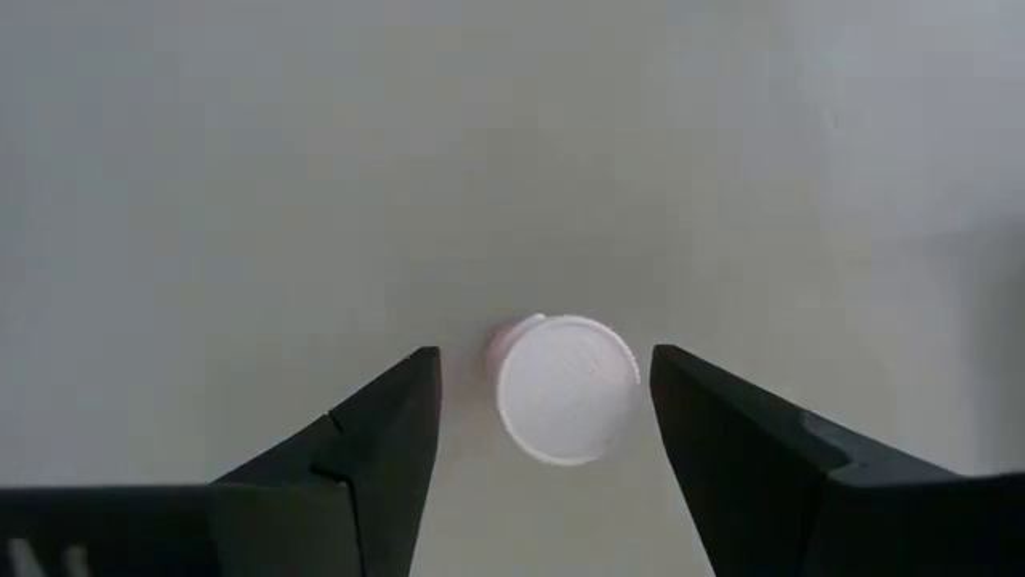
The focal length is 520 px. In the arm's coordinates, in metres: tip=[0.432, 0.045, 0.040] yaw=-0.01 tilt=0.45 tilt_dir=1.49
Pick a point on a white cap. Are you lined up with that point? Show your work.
White cap: at (564, 390)
Going straight down, the gripper lands at: (559, 373)
Gap right in the picture ≈ -0.001 m
Gap up in the picture ≈ -0.002 m
Picture right, in the arm's axes = (cos(yaw), sin(yaw)) = (cos(-0.01), sin(-0.01)) = (1.000, -0.010)
Picture up, in the arm's axes = (-sin(yaw), cos(yaw)) = (0.010, 1.000)
Move = gap right * picture right + gap up * picture up = -0.001 * (1.000, -0.010) + (-0.002) * (0.010, 1.000) = (-0.001, -0.002) m
Target = tip + move = (0.432, 0.045) + (-0.001, -0.002) = (0.431, 0.043) m
Distance to move = sqrt((-0.001)^2 + (-0.002)^2) = 0.002 m
Lined up (within 0.02 m)? 0.002 < 0.02, so yes
